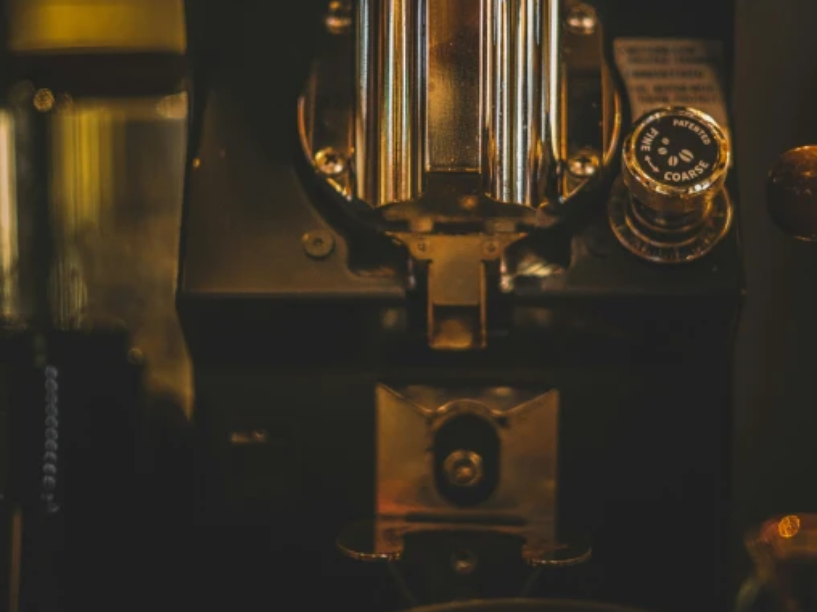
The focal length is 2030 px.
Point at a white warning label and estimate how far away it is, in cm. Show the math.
Position in the image: (671, 74)
Edge pixels: (615, 58), (724, 90)
Apparent size = √((724 - 615)² + (90 - 58)²) = 114 px
Physical size ≈ 3.7 cm
Depth = focal length × physical size / apparent size = 2030 × 3.7 / 114 = 65.9 cm
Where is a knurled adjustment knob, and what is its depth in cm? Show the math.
Position in the image: (673, 187)
Edge pixels: (660, 262), (685, 108)
Apparent size = √((685 - 660)² + (262 - 108)²) = 156 px
Physical size ≈ 4.9 cm
Depth = focal length × physical size / apparent size = 2030 × 4.9 / 156 = 63.8 cm
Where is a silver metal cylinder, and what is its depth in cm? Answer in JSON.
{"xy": [521, 58], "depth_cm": 62.4}
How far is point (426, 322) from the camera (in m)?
0.624
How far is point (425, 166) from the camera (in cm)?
61.2
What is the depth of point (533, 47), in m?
0.627
